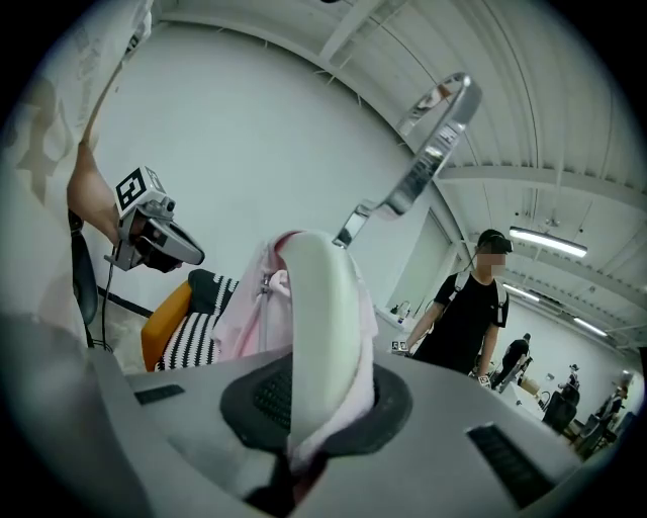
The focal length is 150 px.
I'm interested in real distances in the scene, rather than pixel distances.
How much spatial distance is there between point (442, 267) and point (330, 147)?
3087mm

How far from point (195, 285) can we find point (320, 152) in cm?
142.4

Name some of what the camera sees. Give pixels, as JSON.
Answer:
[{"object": "hanger", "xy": [318, 335]}]

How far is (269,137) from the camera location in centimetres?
92.4

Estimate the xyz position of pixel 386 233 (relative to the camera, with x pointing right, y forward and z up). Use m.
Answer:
(0.723, 1.581, 0.293)

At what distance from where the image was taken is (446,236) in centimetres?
245.1

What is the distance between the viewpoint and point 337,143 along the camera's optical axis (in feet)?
3.687

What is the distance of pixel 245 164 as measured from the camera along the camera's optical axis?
92.2cm

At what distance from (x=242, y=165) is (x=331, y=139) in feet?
2.501

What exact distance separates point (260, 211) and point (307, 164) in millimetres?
534

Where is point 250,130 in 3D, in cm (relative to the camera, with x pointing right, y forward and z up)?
(-51.9, 85.4, 95.4)

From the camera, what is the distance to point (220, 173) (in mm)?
870

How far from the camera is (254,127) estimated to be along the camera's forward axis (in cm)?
85.9

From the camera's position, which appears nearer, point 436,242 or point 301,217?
point 301,217

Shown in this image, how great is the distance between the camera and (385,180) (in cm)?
140.3

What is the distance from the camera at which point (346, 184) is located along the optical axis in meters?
1.257

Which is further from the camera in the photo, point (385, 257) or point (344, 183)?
point (385, 257)

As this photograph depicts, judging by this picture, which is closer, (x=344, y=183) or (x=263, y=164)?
(x=263, y=164)
